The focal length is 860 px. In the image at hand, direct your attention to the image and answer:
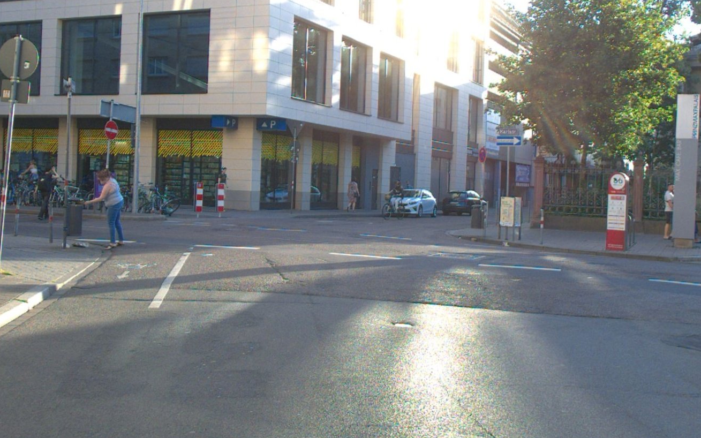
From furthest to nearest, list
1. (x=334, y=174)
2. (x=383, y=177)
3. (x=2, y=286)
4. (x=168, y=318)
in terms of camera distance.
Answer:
(x=383, y=177), (x=334, y=174), (x=2, y=286), (x=168, y=318)

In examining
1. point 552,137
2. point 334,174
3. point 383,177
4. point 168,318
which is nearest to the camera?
point 168,318

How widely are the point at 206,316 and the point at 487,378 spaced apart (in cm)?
363

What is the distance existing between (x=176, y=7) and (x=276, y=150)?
751 cm

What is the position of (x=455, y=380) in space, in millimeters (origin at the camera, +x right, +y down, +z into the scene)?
(831, 1223, 7022)

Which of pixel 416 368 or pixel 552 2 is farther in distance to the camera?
pixel 552 2

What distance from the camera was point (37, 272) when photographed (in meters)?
12.9

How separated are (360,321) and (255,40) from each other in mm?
26959

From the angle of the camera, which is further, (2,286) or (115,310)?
(2,286)

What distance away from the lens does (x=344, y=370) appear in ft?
23.2

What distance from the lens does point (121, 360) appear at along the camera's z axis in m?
7.26

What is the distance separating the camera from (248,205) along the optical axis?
36782mm

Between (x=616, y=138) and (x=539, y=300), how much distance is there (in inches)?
839

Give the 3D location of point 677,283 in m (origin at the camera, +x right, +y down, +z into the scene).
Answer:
(5.47, 1.02, 14.92)

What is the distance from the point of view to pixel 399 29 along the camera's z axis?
49.2 metres

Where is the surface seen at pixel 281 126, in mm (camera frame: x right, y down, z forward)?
(-2923, -3761, 36417)

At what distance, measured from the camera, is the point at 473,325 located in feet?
32.2

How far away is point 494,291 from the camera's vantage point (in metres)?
12.8

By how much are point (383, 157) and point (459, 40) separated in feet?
54.7

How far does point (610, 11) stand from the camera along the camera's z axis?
31.9 meters

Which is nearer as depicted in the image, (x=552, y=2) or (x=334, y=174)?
(x=552, y=2)

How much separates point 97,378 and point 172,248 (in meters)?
11.1

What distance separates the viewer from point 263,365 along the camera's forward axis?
23.9ft
